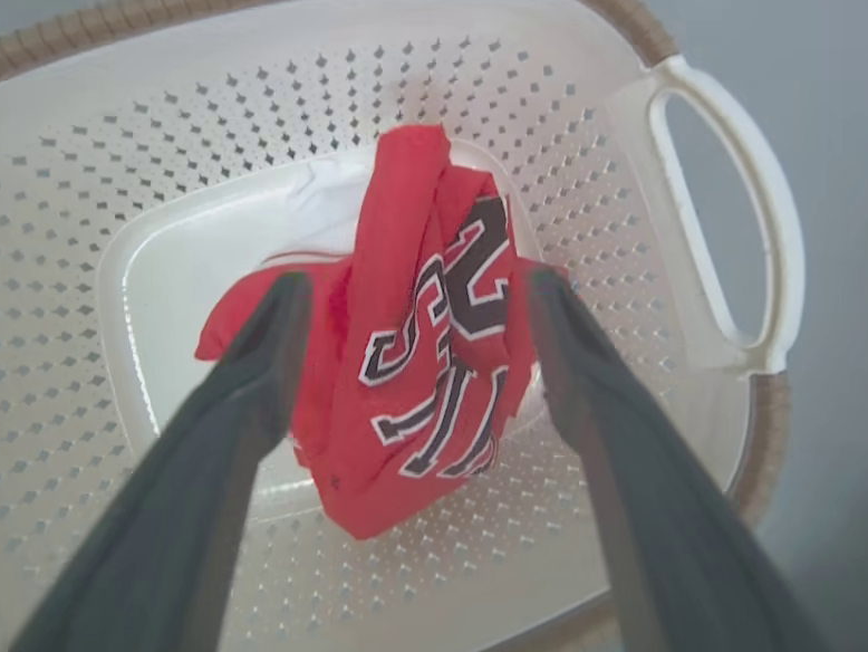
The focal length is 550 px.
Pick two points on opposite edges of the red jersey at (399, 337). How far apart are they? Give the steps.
Physical span ≈ 15.3 cm
Edge pixels: (294, 444), (512, 223)
Span in pixels = √((512 - 294)² + (444 - 223)²) = 310 px
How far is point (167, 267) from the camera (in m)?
0.320
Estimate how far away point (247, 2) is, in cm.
19.2
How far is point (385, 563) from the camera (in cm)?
23.9
